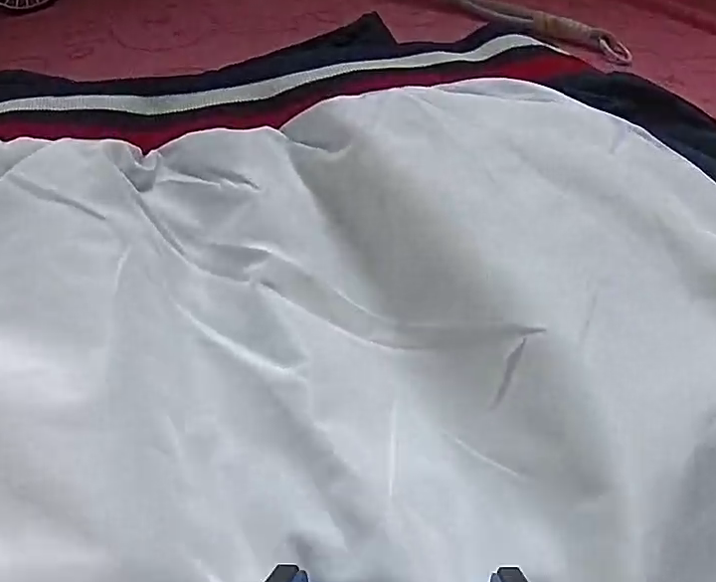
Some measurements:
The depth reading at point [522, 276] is 7in.
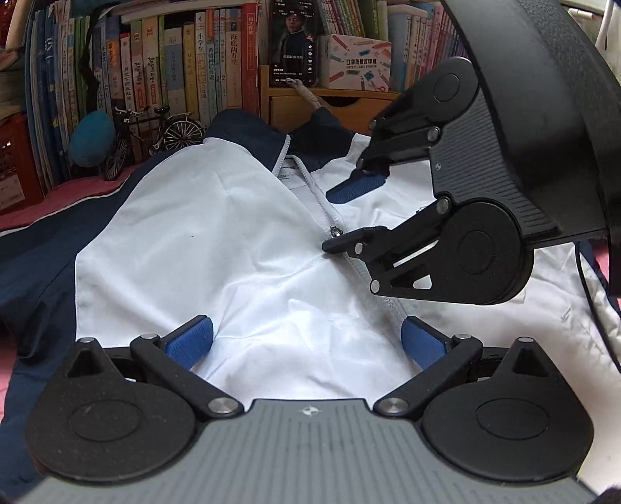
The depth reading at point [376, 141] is 7in.
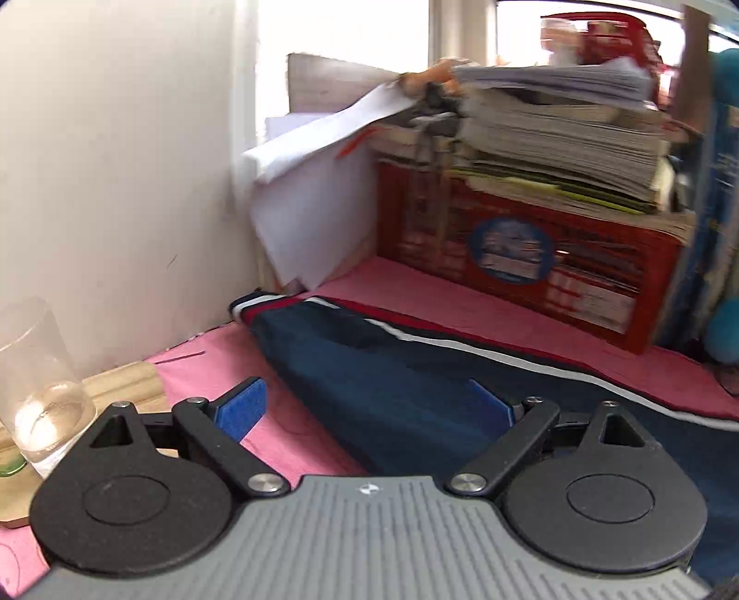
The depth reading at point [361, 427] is 7in.
